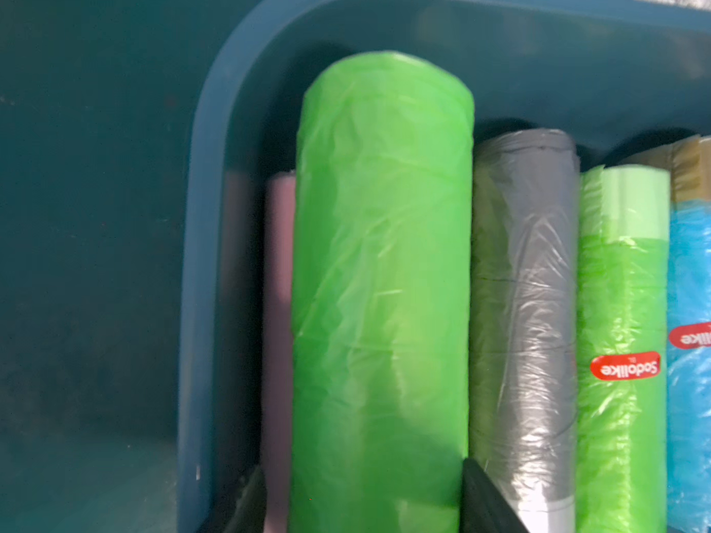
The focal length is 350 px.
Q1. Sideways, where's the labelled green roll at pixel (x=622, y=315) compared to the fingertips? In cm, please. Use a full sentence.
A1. The left-right offset of the labelled green roll at pixel (x=622, y=315) with respect to the end effector is 10.0 centimeters right.

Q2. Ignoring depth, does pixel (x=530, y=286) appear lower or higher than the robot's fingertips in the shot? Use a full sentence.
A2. Pixel (x=530, y=286) is higher in the shot.

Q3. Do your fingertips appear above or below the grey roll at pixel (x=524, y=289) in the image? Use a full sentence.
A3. The fingertips appear below the grey roll at pixel (x=524, y=289) in the image.

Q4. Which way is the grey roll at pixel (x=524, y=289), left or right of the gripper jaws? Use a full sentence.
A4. To reach the grey roll at pixel (x=524, y=289), the hand has to go right.

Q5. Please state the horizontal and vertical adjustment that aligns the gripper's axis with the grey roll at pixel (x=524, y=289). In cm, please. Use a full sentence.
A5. The in-plane displacement from the gripper axis to the grey roll at pixel (x=524, y=289) amounts to 6.1 centimeters right and 2.7 centimeters up.

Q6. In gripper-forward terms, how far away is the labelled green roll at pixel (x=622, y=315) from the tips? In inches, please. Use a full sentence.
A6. Looking down the gripper's axis, the fingertips are behind the labelled green roll at pixel (x=622, y=315) by 1.8 inches.

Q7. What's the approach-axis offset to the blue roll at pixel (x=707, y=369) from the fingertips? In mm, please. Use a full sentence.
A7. In the gripper's forward direction, the gap from the tips to the blue roll at pixel (x=707, y=369) measures 44 millimeters.

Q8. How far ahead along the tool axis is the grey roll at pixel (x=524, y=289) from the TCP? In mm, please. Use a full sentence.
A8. The grey roll at pixel (x=524, y=289) lies ahead of the gripper tips, along the gripper axis, by 46 millimeters.

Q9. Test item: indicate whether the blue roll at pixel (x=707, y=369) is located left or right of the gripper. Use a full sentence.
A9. In this image, the blue roll at pixel (x=707, y=369) sits on the gripper's right.

